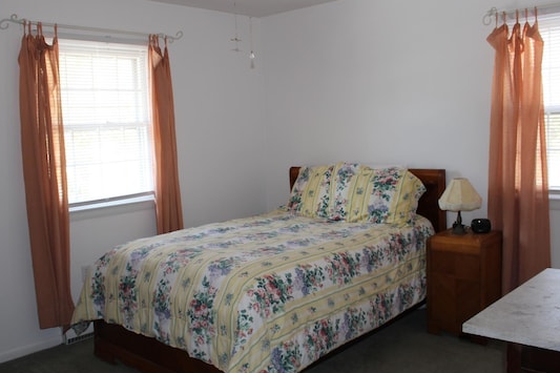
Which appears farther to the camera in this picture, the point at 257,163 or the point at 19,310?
the point at 257,163

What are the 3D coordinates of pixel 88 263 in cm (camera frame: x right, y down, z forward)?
(-133, 53, 384)

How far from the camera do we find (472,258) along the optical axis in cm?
332

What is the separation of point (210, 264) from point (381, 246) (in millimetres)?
1126

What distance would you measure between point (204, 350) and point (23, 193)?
1729mm

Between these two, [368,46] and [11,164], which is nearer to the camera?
[11,164]

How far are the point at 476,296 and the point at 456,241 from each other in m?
0.35

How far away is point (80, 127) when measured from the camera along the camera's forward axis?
3.80m

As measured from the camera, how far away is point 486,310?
5.76 ft

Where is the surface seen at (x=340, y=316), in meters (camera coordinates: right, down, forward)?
(0.32, 0.69, 2.94)

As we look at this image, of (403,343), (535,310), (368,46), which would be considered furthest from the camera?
(368,46)

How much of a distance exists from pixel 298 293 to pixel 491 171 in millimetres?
1626

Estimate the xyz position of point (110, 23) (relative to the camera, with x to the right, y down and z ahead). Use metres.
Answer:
(-1.20, -1.15, 3.90)

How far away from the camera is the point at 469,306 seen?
132 inches

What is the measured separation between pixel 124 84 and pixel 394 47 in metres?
2.02

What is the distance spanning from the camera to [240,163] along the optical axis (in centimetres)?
488

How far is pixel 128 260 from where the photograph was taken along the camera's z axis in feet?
10.2

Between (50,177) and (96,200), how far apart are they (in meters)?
0.46

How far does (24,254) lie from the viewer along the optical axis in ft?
11.6

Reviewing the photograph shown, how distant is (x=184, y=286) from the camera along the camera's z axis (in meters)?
2.74

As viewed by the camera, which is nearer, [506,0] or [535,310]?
[535,310]

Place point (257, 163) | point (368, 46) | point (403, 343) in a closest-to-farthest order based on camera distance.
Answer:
1. point (403, 343)
2. point (368, 46)
3. point (257, 163)

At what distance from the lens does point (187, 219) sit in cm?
446
